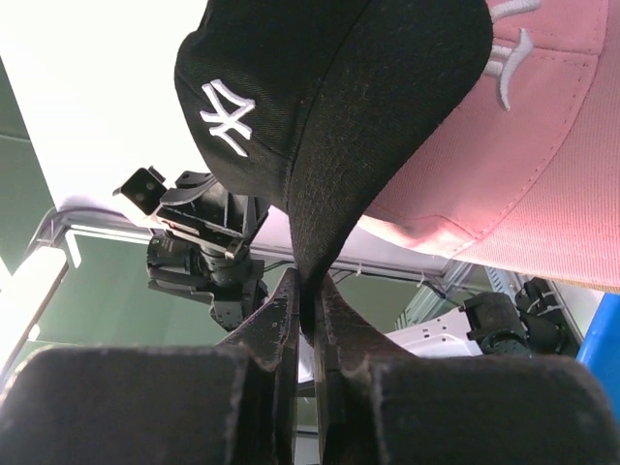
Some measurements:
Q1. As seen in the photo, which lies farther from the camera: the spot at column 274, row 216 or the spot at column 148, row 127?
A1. The spot at column 274, row 216

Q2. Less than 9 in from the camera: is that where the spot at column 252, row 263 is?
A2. No

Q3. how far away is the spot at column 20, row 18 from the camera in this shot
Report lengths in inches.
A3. 21.9 in

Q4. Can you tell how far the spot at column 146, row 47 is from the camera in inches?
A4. 23.0 in

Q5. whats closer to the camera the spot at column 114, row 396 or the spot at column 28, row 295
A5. The spot at column 114, row 396

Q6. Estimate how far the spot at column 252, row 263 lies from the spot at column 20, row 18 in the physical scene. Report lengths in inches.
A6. 19.9 in

